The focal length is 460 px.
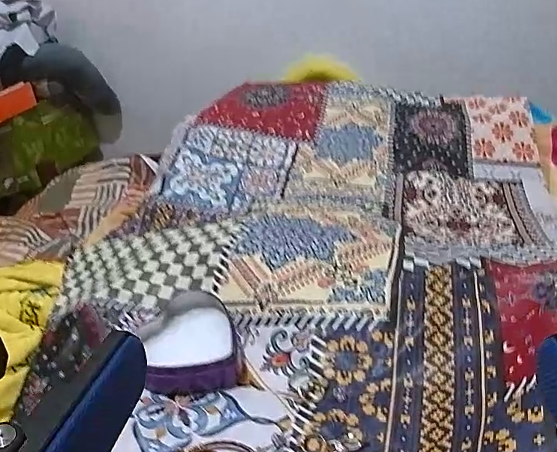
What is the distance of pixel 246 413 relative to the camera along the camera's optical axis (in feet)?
1.11

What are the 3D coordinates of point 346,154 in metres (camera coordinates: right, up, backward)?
(0.119, 0.126, -0.809)

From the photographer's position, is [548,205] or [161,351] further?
[548,205]

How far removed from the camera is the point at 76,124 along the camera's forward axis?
1.79m

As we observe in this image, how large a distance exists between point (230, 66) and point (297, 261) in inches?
54.50

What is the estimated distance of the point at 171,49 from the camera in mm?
1687

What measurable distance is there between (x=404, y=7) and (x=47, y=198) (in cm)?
128.7

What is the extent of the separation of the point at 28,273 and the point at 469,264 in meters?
0.62

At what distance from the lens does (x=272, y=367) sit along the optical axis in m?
0.38

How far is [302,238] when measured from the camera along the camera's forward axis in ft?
1.62

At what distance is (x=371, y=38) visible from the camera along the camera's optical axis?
58.21 inches

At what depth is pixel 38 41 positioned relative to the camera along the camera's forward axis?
5.100 ft

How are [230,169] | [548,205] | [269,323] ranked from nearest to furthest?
[269,323]
[548,205]
[230,169]

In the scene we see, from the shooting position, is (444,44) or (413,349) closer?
(413,349)

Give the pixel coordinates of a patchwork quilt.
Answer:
(427, 238)

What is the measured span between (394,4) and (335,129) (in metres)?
0.81

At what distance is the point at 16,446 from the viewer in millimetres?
69

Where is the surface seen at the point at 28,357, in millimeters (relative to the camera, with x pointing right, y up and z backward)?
(-353, -184, -562)
